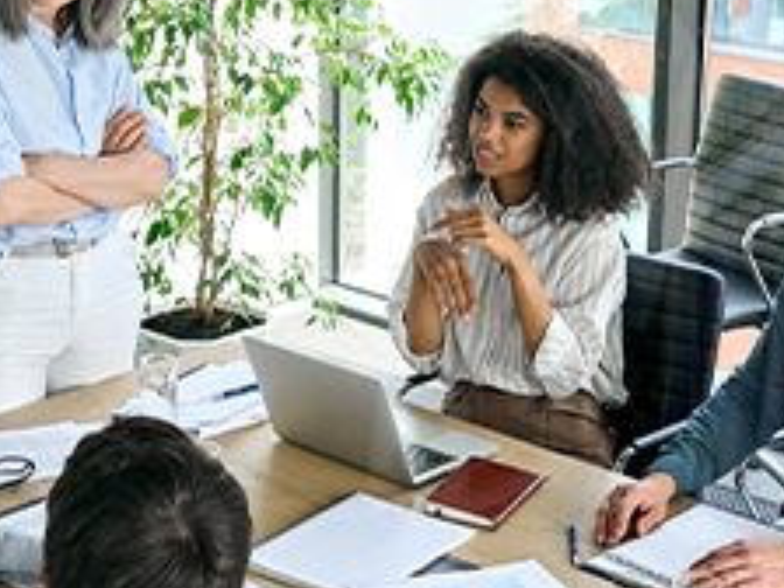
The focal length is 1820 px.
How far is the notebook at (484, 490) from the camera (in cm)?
274.2
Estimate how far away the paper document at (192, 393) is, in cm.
312.9
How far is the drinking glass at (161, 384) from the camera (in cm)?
285.5
